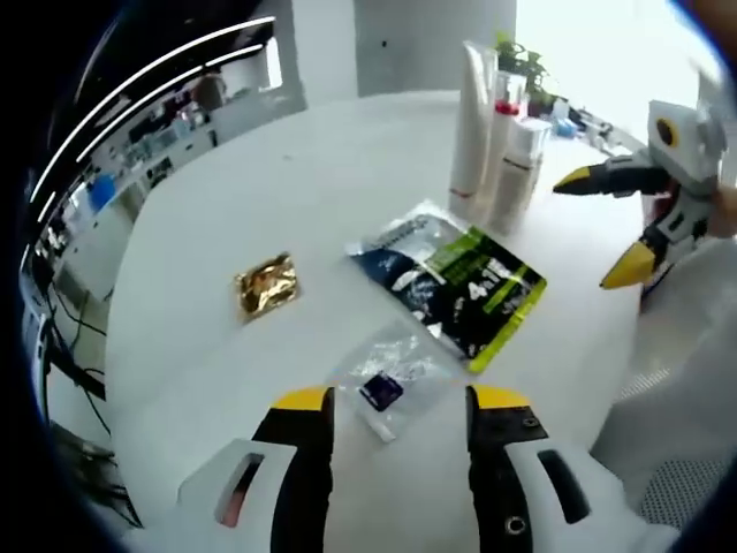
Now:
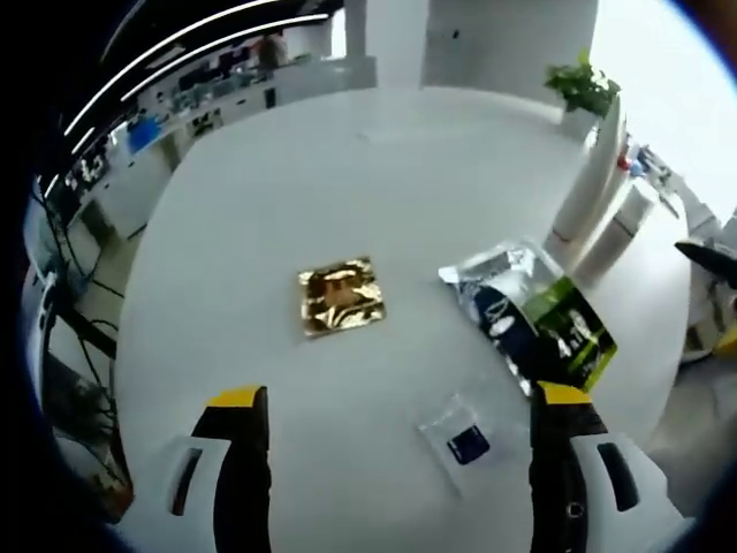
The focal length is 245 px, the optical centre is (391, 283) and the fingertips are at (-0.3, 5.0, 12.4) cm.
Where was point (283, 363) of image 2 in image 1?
[227, 348]
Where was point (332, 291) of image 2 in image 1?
[259, 283]
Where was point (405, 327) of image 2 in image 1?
[320, 299]
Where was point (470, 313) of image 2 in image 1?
[374, 276]
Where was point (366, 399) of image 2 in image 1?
[290, 362]
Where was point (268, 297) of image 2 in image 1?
[214, 301]
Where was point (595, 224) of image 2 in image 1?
[492, 172]
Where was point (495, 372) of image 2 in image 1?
[402, 321]
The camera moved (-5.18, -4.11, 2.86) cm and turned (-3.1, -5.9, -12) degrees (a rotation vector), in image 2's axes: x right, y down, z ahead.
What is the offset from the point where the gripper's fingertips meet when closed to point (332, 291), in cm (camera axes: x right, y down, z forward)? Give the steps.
Same point in image 1: (259, 283)
Lens distortion: too large to triangulate
Estimated depth: about 19.2 cm
Right of the camera: about -4.8 cm
Down from the camera: about 0.6 cm
From the fingertips = (right, down, depth) - fingertips = (-4.8, 0.6, 19.2) - (-0.3, 5.0, 12.4) = (-4.5, -4.4, 6.8) cm
Would the fingertips close on that exact spot? no
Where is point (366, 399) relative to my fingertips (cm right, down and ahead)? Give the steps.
Same point in image 1: (290, 362)
Lens distortion: small
Without the rotation = (290, 362) rotated by (3.1, 5.9, 12) degrees = (307, 326)
Disparity in y = 326 - 399 = -73 px
Pixels from centre = 326 - 283 = 43 px
Depth = (focal length * move down - pixels from centre * move ahead) / disparity = (245 * (-4.11) - 43 * 2.86) / (-73) = (-1006.95 - 122.98) / (-73) = -1129.93 / (-73) = 15.5 cm
Right of the camera: about -1.7 cm
Down from the camera: about 7.9 cm
From the fingertips = (right, down, depth) - fingertips = (-1.7, 7.9, 15.5) - (-0.3, 5.0, 12.4) = (-1.4, 2.9, 3.1) cm
Would the fingertips close on that exact spot? no
